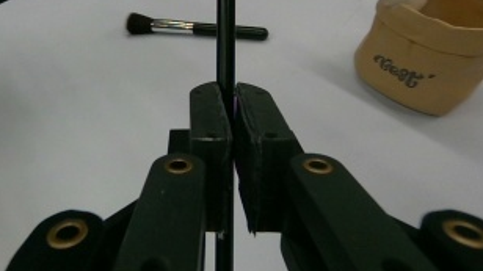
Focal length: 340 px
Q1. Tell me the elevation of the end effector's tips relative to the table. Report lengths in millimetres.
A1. about 122 millimeters

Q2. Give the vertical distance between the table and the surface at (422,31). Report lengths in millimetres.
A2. about 68 millimeters

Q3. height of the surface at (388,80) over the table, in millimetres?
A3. about 22 millimeters

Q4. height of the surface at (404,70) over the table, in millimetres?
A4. about 37 millimeters

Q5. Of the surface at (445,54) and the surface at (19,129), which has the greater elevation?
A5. the surface at (445,54)

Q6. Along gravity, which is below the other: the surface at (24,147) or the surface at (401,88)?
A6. the surface at (24,147)

